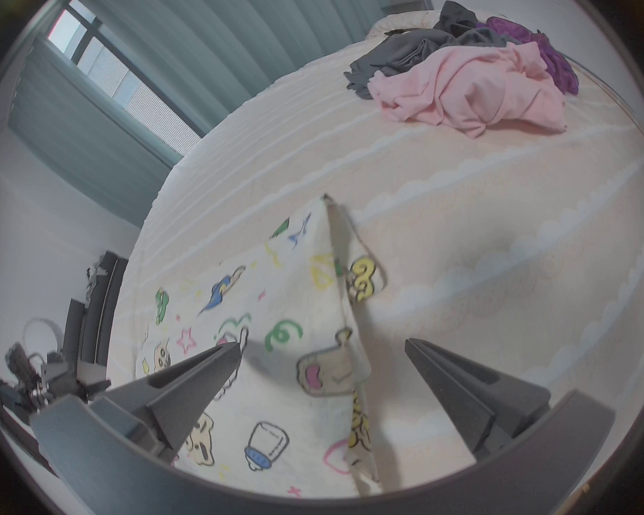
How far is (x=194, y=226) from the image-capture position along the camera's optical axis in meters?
0.288

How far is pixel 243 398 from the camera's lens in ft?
0.280

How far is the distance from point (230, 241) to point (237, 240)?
0.044ft

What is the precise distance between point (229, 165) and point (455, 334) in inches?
17.45

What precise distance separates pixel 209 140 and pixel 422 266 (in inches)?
39.69

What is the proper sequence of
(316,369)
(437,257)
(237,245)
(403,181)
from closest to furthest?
(316,369) < (437,257) < (403,181) < (237,245)

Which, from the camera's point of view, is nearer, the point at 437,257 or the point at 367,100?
the point at 437,257

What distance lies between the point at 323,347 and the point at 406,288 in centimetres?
6.2

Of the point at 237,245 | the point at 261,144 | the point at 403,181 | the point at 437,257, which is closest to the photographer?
the point at 437,257

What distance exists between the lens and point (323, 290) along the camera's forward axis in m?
0.096

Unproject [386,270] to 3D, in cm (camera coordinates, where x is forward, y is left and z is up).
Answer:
(11.8, -4.3, -0.9)

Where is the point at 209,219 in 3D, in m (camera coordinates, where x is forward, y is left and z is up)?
(0.265, 0.185, 0.062)

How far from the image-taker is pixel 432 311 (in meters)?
0.096

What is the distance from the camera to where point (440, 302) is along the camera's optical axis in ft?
0.315

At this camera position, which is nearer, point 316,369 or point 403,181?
point 316,369

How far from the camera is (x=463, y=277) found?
9.5cm

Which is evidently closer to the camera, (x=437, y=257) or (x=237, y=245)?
(x=437, y=257)

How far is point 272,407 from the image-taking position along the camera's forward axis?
7.9 centimetres

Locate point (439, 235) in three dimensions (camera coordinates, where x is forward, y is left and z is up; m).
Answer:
(0.111, -0.080, 0.015)

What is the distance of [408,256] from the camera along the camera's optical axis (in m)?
0.115

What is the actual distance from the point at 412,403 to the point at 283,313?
0.294 feet

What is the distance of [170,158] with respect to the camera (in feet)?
3.669

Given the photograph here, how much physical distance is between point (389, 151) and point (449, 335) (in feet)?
0.537
